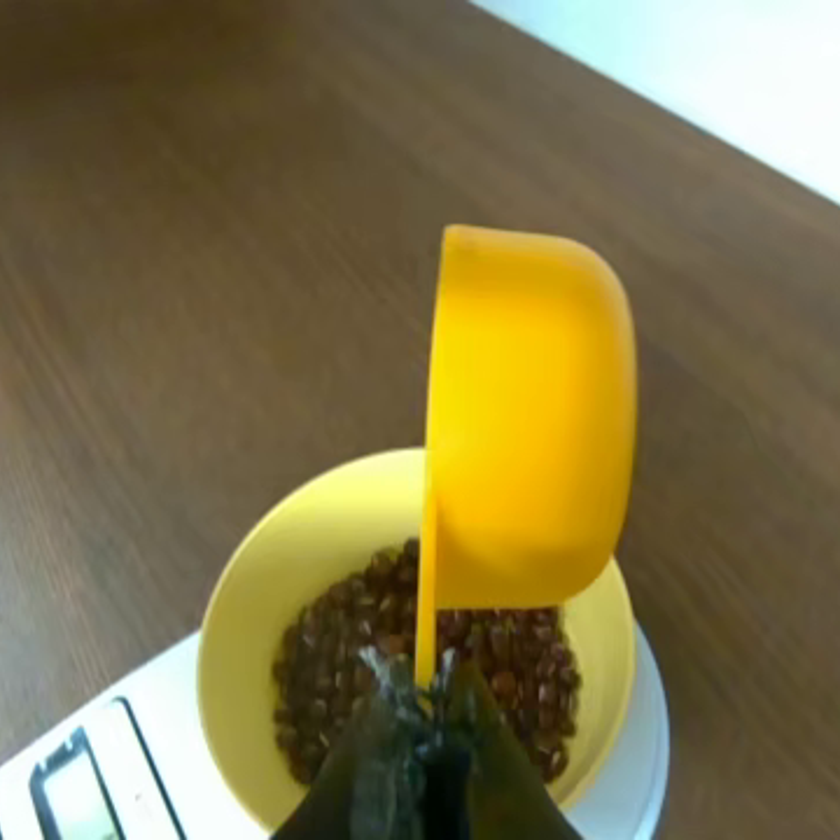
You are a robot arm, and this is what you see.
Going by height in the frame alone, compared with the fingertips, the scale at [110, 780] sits lower.
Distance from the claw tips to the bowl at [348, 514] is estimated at 15.6 cm.
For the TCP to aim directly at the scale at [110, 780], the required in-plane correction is 11.1 cm left and 14.5 cm down.
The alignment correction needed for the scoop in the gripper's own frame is 1.2 cm right and 2.9 cm up.
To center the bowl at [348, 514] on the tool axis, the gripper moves 3.0 cm left and 6.0 cm down.
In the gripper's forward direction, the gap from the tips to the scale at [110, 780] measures 10.7 cm.
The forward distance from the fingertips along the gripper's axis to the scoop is 2.0 cm.
